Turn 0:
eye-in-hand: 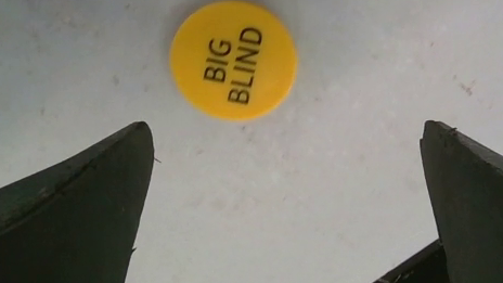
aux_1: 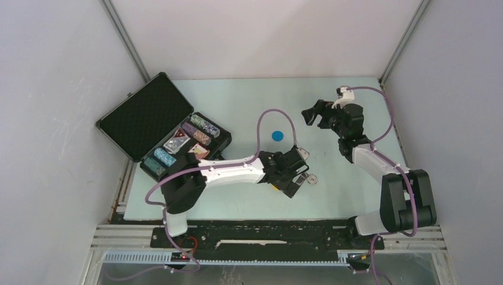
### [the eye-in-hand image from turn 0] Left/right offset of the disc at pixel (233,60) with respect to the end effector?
2 centimeters to the left

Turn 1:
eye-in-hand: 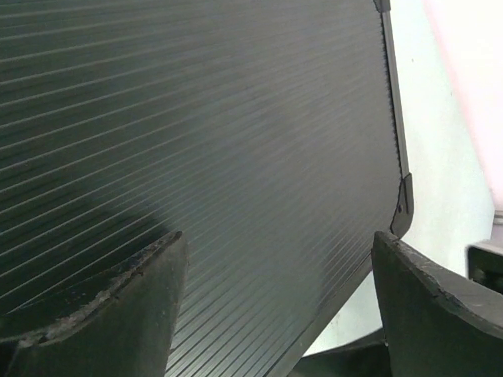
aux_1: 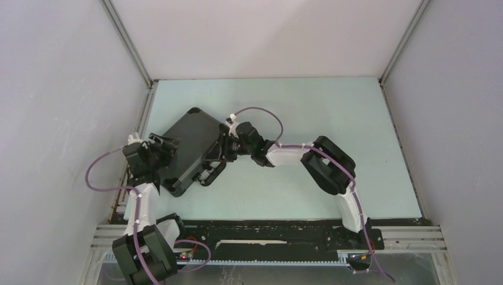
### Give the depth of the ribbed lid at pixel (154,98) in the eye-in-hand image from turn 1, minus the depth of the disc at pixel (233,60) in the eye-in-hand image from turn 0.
-5 centimeters

